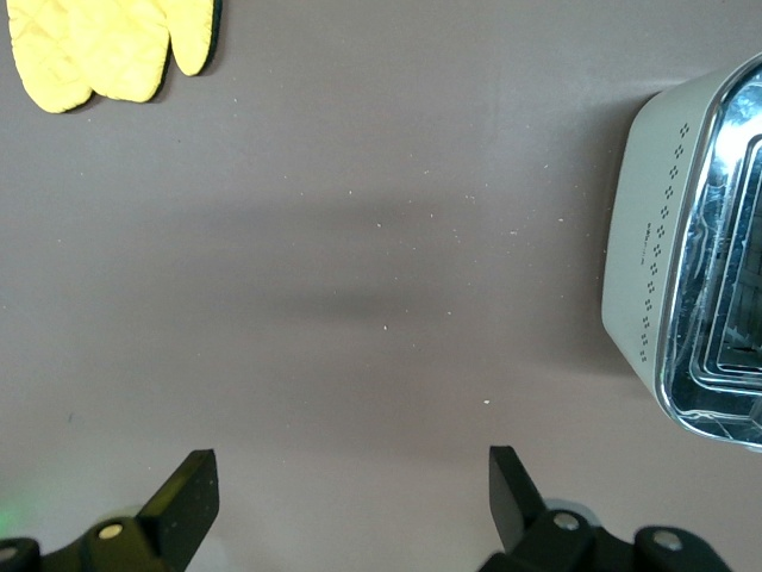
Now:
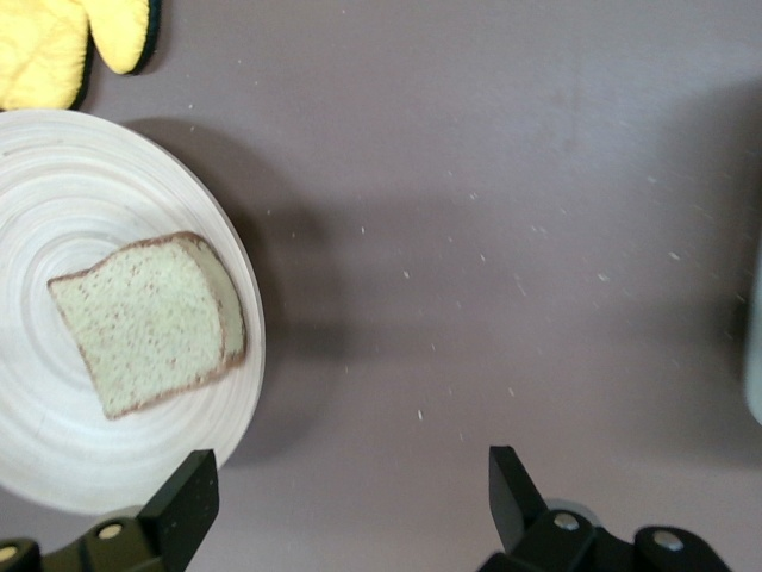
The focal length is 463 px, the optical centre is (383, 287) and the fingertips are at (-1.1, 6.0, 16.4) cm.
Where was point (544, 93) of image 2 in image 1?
[476, 103]
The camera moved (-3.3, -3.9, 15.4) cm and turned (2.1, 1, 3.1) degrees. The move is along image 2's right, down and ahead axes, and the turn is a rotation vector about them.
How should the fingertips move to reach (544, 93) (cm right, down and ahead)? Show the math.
Match in image 1: (476, 103)
Lens distortion: small
Without the rotation = (476, 103) rotated by (-2.1, -1, -3.1) degrees = (457, 118)
Parallax in x = 457 − 544 = -87 px
Pixels from centre = 457 − 383 = 74 px
Depth = (focal length × move right − pixels from centre × move ahead) ÷ parallax = (463 × (-3.3) − 74 × 15.4) ÷ (-87) = (-1527.9 − 1139.6) ÷ (-87) = -2667.5 ÷ (-87) = 30.7 cm
Right of the camera ≈ 10.8 cm
Down from the camera ≈ -13.0 cm
Offset = (right, down, depth) − fingertips = (10.8, -13.0, 30.7) − (-1.1, 6.0, 16.4) = (11.9, -19.0, 14.3) cm
Between the fingers? no
